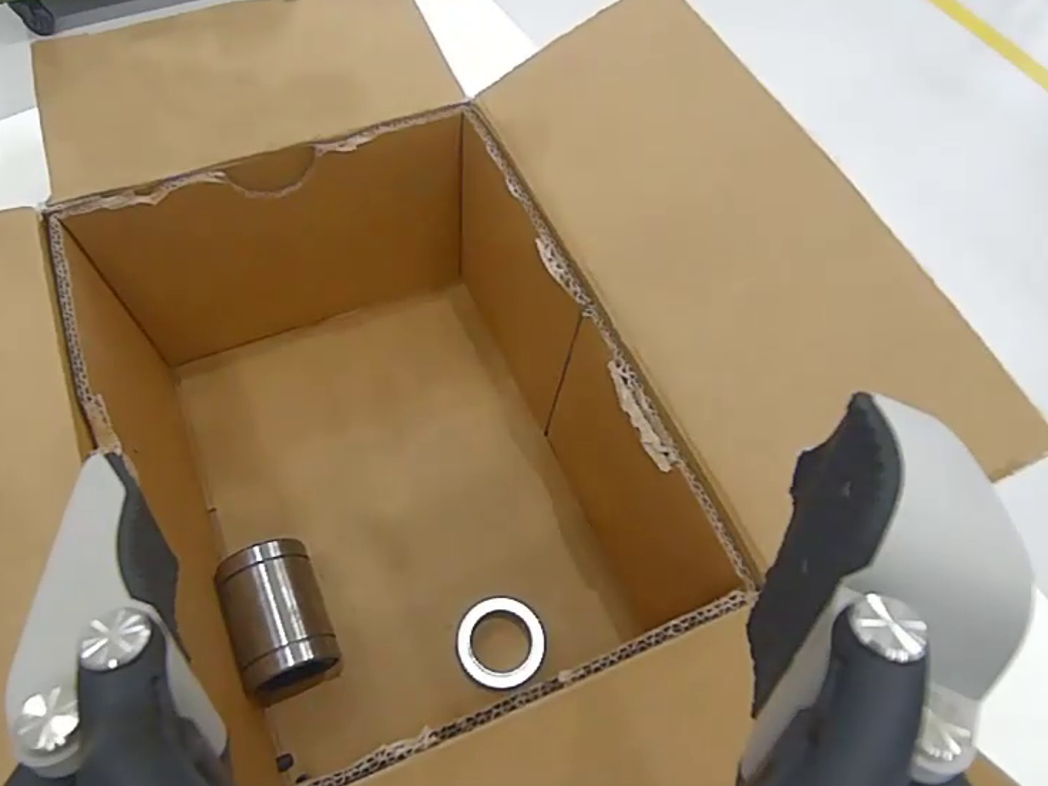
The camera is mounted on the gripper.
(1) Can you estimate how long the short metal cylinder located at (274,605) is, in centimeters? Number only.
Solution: 8.3
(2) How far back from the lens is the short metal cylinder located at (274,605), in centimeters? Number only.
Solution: 35.9
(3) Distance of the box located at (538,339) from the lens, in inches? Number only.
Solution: 15.8
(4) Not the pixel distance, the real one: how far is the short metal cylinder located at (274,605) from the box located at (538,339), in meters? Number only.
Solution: 0.207
